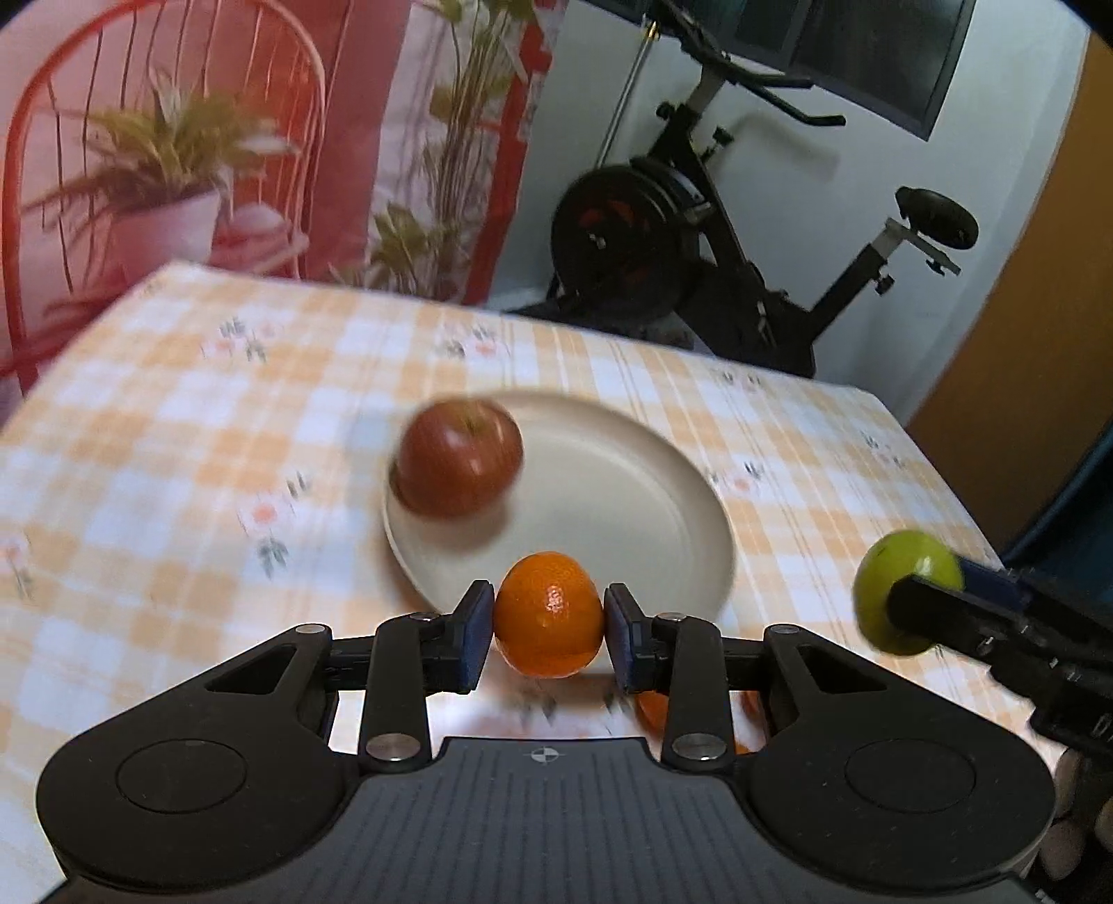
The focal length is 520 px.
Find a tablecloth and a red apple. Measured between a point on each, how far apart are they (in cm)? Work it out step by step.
Tablecloth: at (174, 418), depth: about 27.5 cm
Red apple: at (460, 468), depth: about 24.2 cm
Gap across the image: about 20.4 cm
Depth gap = 27.5 - 24.2 = 3.3 cm
Straight-line distance = sqrt(gap across the image^2 + depth gap^2) = sqrt(20.4^2 + 3.3^2) = 20.7 cm
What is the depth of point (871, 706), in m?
0.061
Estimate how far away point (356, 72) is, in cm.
48.5
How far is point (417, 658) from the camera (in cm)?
8.7
